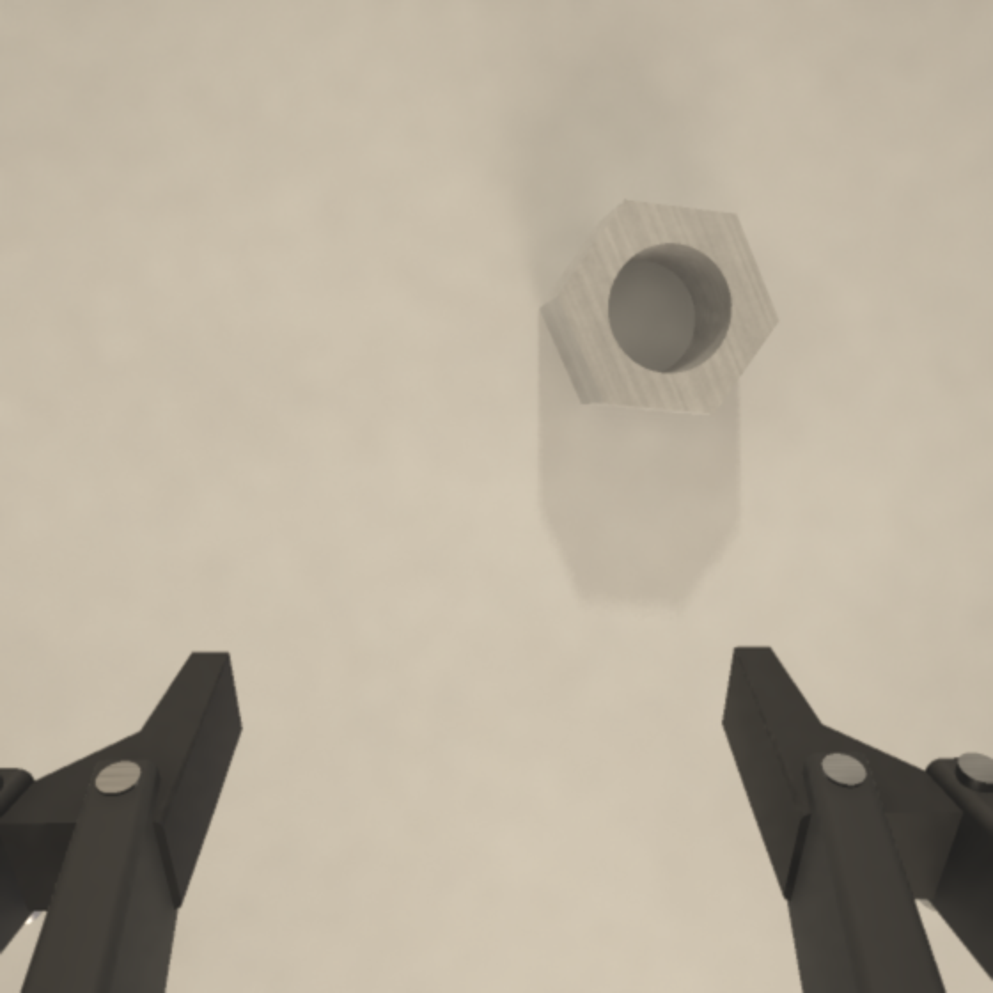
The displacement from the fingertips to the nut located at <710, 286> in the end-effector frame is 1.8in to the right, 1.4in up and 3.2in forward.
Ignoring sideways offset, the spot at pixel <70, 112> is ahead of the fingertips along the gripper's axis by 3.7in.
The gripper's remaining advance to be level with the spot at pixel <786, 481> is 3.1in.
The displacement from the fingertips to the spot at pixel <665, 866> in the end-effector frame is 1.6in to the right, 3.5in down and 1.7in forward.
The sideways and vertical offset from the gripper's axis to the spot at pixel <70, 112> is 3.1in to the left and 2.6in up.
